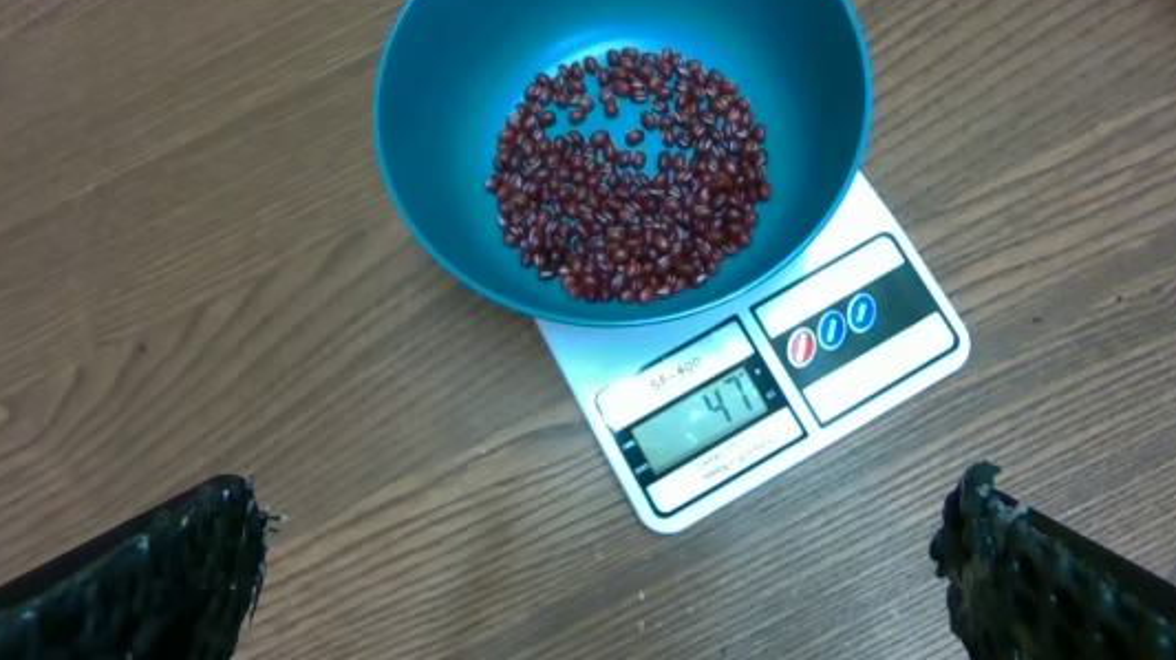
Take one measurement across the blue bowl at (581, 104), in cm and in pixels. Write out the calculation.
Real size ≈ 16.5 cm
Edge pixels: (376, 104), (870, 104)
Size in the image = 870 - 376 = 494 px
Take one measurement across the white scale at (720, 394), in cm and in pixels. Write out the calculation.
Real size ≈ 15.1 cm
Edge pixels: (596, 433), (921, 260)
Size in the image = √((921 - 596)² + (433 - 260)²) = 368 px
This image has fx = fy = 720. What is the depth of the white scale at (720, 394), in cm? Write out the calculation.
Depth = focal length × real size / size in the image = 720 × 15.1 / 368 = 29.5 cm
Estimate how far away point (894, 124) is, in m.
0.337
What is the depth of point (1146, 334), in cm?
29.7
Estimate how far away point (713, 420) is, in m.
0.287
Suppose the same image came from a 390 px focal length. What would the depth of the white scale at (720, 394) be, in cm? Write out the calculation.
Depth = focal length × real size / size in the image = 390 × 15.1 / 368 = 16.0 cm
